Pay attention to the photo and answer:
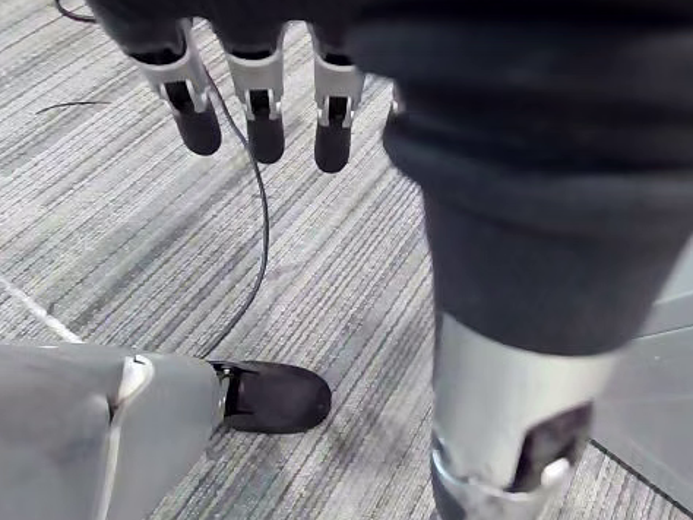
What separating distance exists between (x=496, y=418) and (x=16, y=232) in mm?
550

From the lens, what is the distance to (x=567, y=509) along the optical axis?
0.517 meters

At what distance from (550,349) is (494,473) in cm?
6.5

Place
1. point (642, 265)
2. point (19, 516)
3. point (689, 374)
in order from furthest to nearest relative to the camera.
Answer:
point (689, 374) > point (19, 516) > point (642, 265)

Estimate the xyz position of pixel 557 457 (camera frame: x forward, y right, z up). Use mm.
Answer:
(116, 52, -49)

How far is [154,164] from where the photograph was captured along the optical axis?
531 millimetres

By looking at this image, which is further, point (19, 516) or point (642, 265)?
point (19, 516)

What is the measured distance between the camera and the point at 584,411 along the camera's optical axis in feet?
0.275

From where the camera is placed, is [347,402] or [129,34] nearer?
[129,34]

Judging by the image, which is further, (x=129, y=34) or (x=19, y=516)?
(x=19, y=516)

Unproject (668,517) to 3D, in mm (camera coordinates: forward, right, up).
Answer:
(548, 375, -301)

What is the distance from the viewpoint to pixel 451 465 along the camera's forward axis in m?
0.127

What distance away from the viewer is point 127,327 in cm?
46.3

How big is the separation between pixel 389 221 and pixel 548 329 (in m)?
0.518

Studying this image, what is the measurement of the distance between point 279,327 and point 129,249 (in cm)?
19.2

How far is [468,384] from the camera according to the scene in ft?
0.273

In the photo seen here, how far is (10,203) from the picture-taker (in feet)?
1.568

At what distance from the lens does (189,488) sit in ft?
1.414

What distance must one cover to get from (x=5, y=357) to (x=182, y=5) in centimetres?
15.7

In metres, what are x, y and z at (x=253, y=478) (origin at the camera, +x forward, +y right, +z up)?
(0.447, -0.093, -0.216)

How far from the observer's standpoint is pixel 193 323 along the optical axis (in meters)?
0.480

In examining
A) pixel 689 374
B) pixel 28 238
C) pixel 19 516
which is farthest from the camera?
pixel 28 238
